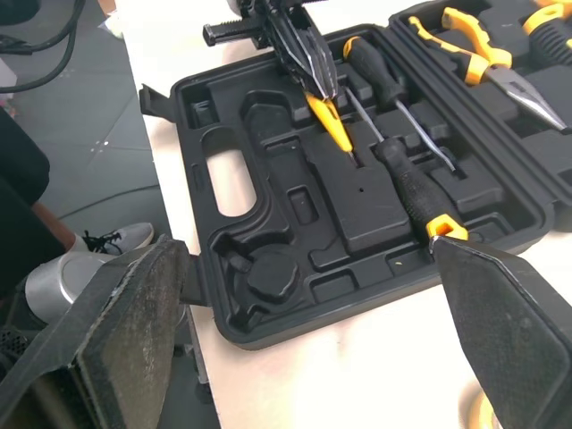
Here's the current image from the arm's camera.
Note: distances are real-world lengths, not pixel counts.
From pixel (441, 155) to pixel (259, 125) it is 13.9 centimetres.
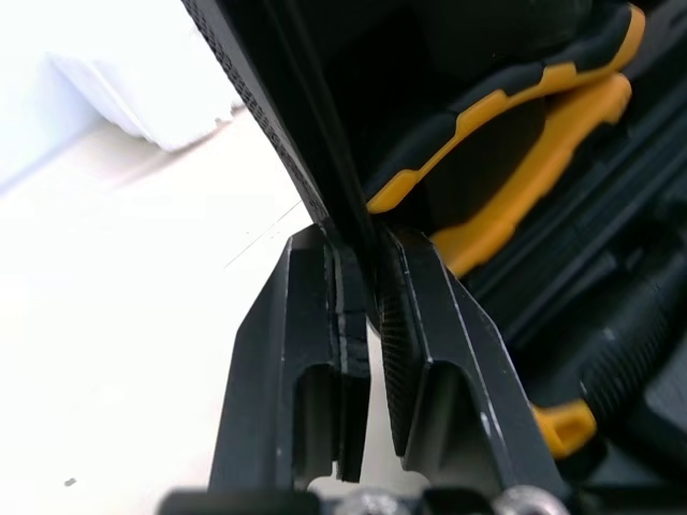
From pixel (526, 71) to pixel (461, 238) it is 3.9 centimetres.
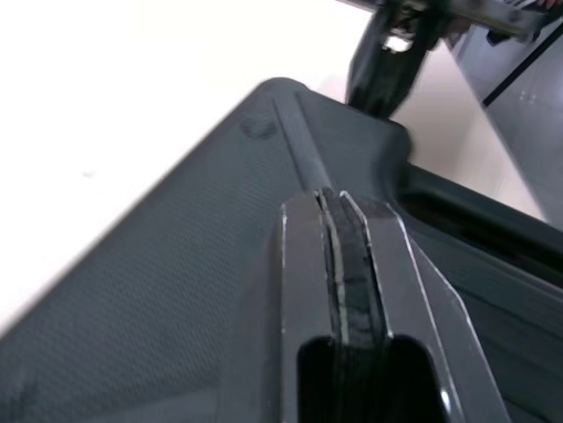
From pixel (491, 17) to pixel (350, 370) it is 20.8 centimetres.
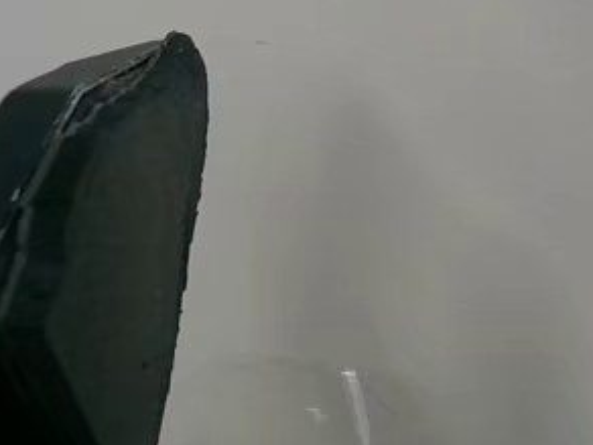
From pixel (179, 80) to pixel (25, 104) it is 2.1 centimetres.
